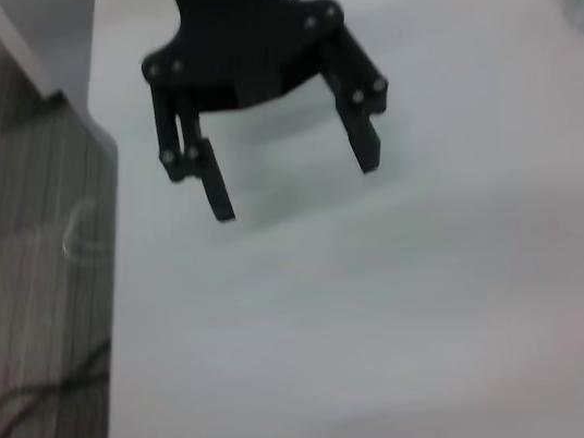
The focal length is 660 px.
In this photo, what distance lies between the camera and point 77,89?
0.96m

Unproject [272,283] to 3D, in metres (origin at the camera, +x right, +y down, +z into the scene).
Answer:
(-0.010, 0.033, 0.333)

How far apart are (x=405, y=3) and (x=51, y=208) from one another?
4.189ft

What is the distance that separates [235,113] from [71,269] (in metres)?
1.09

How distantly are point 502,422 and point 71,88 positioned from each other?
0.85m

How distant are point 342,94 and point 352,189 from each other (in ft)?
0.28

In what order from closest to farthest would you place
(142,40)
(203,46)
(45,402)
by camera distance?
1. (203,46)
2. (142,40)
3. (45,402)

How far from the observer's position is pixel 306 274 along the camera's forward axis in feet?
1.09

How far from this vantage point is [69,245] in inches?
57.36

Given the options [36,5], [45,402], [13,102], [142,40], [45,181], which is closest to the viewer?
[142,40]

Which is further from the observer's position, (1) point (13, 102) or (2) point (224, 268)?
(1) point (13, 102)

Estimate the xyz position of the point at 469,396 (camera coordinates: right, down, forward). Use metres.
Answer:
(0.072, 0.072, 0.273)

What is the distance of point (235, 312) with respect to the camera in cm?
32.8

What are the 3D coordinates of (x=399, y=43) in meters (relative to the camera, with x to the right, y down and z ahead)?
(0.069, -0.114, 0.426)

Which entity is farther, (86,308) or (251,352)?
(86,308)

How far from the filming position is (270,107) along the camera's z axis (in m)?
0.42

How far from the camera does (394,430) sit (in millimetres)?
272

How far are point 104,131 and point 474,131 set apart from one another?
0.25 m

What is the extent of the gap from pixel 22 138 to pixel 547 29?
1.62 m

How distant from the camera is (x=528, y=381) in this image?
0.885 feet

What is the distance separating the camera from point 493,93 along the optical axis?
1.231 feet

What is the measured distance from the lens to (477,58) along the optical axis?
397 mm
